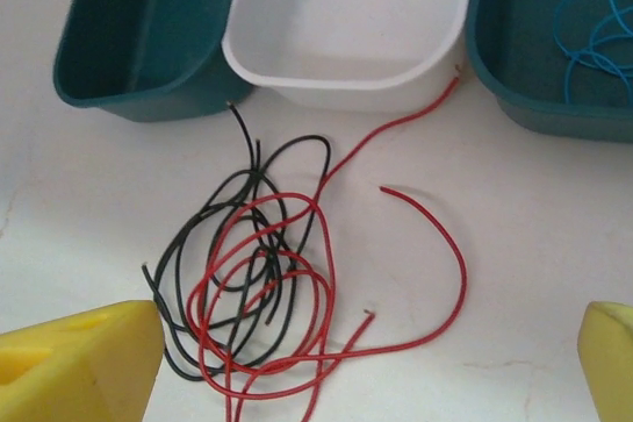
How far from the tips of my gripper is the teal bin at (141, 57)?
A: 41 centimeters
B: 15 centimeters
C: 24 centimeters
A: 41 centimeters
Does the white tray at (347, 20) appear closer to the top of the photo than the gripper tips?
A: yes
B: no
A: yes
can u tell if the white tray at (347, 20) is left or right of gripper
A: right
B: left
B: left
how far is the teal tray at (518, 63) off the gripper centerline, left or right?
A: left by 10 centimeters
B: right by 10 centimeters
B: right by 10 centimeters
